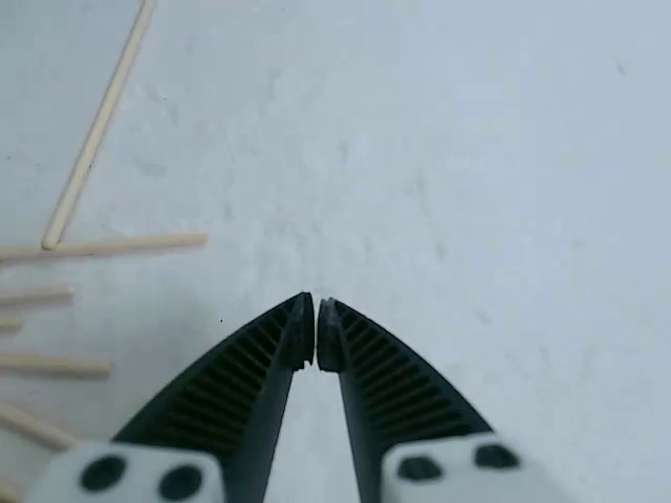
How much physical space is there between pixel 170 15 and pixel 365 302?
0.631 ft

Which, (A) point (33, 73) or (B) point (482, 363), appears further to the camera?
(A) point (33, 73)

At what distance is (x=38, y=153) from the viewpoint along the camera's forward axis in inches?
8.75

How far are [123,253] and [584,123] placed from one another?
0.786ft

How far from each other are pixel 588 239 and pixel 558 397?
7.8 cm

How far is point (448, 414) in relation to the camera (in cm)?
9.1

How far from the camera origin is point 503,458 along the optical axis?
0.078 metres

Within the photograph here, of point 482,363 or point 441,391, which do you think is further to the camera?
point 482,363

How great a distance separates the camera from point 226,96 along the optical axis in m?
0.243

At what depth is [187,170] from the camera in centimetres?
22.5

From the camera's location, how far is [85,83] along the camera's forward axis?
0.784ft

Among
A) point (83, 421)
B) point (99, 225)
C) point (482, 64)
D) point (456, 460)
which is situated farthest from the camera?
point (482, 64)

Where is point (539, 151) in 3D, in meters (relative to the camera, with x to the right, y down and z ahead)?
(0.100, -0.052, 0.245)

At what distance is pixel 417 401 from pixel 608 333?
0.154 m

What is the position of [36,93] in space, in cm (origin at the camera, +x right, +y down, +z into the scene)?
(-15.4, -7.9, 23.5)

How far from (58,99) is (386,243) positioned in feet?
0.581

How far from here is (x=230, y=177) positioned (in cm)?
22.5

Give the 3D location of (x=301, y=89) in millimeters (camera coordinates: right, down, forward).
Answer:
(-23, -85, 248)

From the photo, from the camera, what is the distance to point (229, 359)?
10.7 centimetres

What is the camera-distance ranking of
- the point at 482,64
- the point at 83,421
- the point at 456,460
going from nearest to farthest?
the point at 456,460, the point at 83,421, the point at 482,64

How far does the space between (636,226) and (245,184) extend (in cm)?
19.1

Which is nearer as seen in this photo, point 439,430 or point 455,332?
point 439,430

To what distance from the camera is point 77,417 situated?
0.181 m
